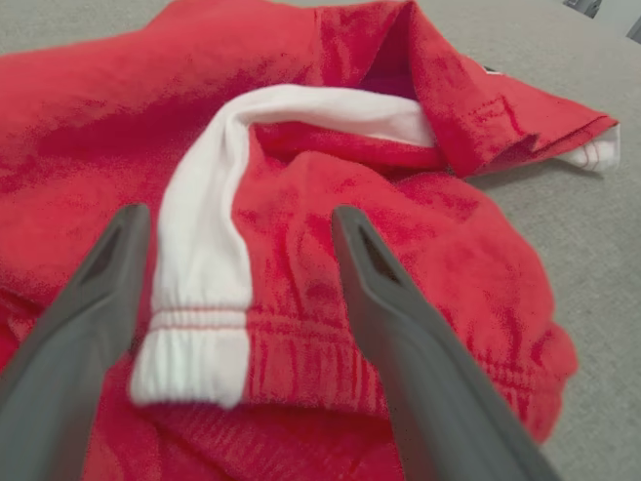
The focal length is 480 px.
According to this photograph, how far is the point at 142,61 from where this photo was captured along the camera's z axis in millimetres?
121

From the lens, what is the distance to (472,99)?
0.592 ft

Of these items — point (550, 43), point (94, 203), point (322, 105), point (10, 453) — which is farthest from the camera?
point (550, 43)

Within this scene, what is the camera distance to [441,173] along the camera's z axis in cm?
19.2

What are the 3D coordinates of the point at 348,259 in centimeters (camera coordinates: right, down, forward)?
(0.5, 0.3, 9.1)

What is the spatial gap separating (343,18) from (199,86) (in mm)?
66

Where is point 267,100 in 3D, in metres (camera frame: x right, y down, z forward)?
(-0.016, -0.042, 0.139)

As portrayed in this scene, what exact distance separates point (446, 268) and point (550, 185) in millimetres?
130

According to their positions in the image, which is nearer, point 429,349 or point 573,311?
point 429,349

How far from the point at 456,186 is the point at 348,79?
56 millimetres

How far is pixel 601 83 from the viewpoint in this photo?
35.4 cm

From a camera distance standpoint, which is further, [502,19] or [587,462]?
[502,19]

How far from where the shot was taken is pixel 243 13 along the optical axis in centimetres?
14.6

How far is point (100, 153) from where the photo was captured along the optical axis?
123 millimetres

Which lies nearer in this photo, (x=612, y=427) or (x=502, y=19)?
(x=612, y=427)

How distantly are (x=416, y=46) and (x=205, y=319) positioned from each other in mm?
130

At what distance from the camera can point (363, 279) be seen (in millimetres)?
84

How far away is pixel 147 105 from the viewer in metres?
0.124

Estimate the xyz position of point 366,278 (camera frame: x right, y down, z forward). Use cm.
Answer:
(0.8, 0.6, 8.4)

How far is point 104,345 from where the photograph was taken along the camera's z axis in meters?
0.075

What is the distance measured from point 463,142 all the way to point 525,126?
0.140 feet

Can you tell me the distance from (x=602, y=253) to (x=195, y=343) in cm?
19.5

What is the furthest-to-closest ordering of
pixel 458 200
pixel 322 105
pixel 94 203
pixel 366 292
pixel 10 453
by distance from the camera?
pixel 458 200 → pixel 322 105 → pixel 94 203 → pixel 366 292 → pixel 10 453
